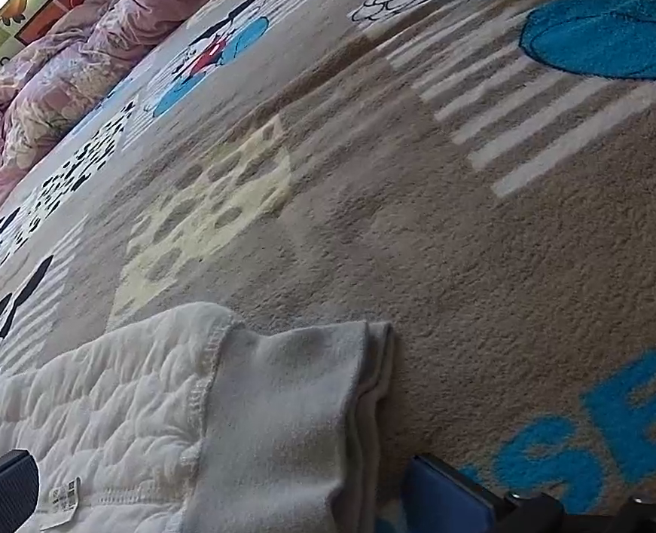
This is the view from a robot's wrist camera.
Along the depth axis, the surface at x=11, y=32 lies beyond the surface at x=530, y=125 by 125.6 cm.
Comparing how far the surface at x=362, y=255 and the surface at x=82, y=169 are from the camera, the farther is the surface at x=82, y=169.
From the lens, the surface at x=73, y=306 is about 38.3 cm away.
